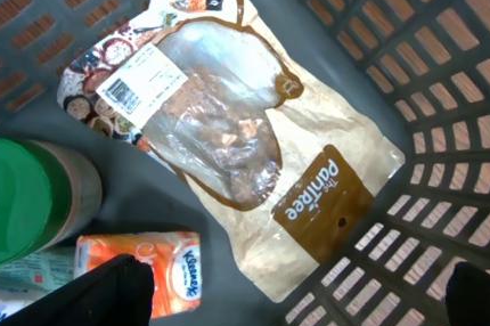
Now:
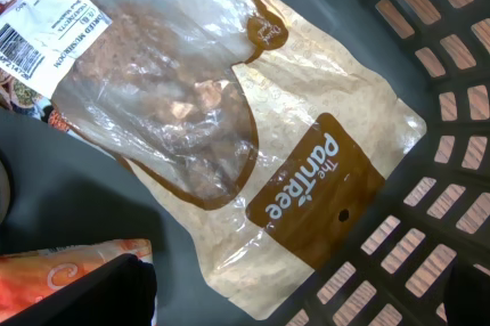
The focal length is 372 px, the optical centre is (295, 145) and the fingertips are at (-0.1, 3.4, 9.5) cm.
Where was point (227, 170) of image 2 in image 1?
[258, 182]
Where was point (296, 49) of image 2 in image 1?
[309, 99]
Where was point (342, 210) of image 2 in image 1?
[341, 218]
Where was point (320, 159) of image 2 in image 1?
[325, 177]
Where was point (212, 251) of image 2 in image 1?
[244, 243]
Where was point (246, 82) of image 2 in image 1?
[274, 121]
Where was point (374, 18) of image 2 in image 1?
[365, 78]
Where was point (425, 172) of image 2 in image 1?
[403, 191]
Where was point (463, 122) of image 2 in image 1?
[429, 154]
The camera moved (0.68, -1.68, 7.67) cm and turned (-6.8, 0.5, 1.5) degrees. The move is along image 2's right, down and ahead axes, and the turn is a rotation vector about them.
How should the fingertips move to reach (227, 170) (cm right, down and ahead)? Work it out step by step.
Same point in image 1: (258, 182)
Lens distortion: small
With the camera's turn undone = (258, 182) rotated by (6.8, -0.5, -1.5) degrees = (255, 139)
Disparity in y = 139 - 170 = -31 px
Pixels from centre = 139 - 145 = -6 px
Depth = (focal length × move down - pixels from centre × move ahead) / disparity = (372 × (-1.68) - (-6) × 7.67) / (-31) = (-624.96 - (-46.02)) / (-31) = -578.94 / (-31) = 18.7 cm
Right of the camera = (x - centre x) × depth / focal length = (227 - 295) × 18.7 / 372 = -3.4 cm
Down from the camera = (y - centre y) × depth / focal length = (170 - 145) × 18.7 / 372 = 1.3 cm
Offset = (right, down, depth) - fingertips = (-3.4, 1.3, 18.7) - (-0.1, 3.4, 9.5) = (-3.3, -2.1, 9.2) cm
Between the fingers? no
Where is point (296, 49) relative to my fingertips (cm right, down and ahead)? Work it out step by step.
Same point in image 1: (309, 99)
Lens distortion: small
With the camera's turn undone = (309, 99) rotated by (6.8, -0.5, -1.5) degrees = (304, 53)
Disparity in x = 304 - 296 = 8 px, too small to triangulate
Depth ≈ 20.6 cm
Right of the camera = (x - centre x) × depth / focal length = (296 - 295) × 20.6 / 372 = 0.1 cm
Down from the camera = (y - centre y) × depth / focal length = (49 - 145) × 20.6 / 372 = -5.3 cm
Offset = (right, down, depth) - fingertips = (0.1, -5.3, 20.6) - (-0.1, 3.4, 9.5) = (0.2, -8.7, 11.1) cm
Between the fingers? no
